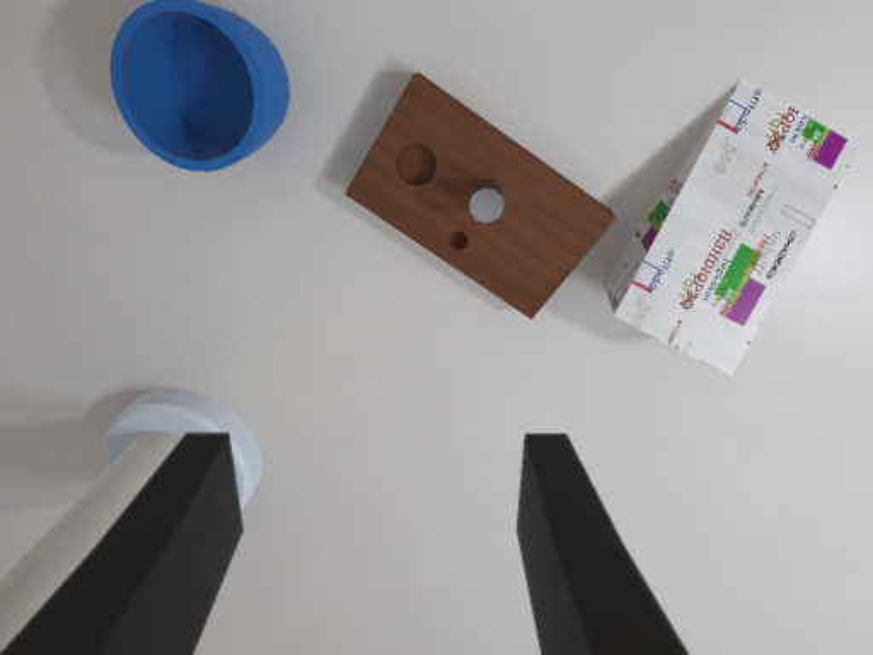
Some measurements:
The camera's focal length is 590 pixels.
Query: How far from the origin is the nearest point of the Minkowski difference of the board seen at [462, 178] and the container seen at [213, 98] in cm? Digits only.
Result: 4
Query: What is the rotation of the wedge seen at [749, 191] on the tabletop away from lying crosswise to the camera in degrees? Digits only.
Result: 64
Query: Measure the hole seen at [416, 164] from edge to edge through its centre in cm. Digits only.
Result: 2
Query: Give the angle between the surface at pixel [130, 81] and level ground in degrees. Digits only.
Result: 88
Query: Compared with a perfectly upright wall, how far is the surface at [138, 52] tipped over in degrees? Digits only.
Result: 2
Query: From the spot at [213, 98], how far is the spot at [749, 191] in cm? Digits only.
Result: 23
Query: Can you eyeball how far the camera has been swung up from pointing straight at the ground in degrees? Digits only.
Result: 27
